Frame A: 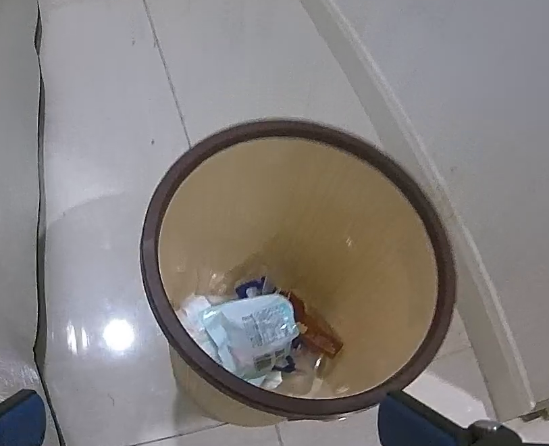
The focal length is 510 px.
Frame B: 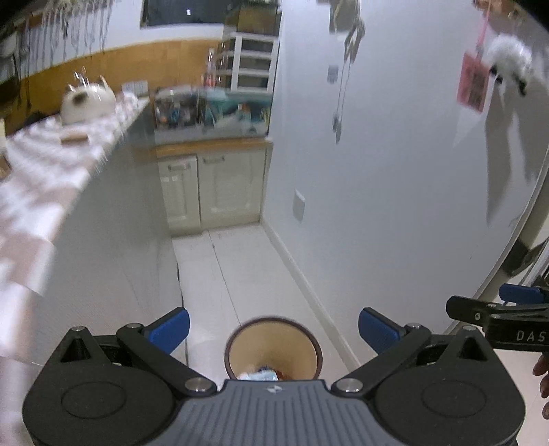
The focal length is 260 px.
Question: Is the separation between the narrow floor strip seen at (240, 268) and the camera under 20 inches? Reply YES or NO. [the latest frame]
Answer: NO

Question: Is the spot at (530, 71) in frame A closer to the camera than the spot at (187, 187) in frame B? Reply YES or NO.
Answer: YES

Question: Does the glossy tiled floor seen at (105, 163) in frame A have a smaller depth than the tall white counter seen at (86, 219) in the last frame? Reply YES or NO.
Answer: NO

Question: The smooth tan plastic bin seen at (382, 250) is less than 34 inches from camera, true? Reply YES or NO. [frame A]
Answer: YES

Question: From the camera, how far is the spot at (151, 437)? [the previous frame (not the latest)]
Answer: approximately 20.1 inches

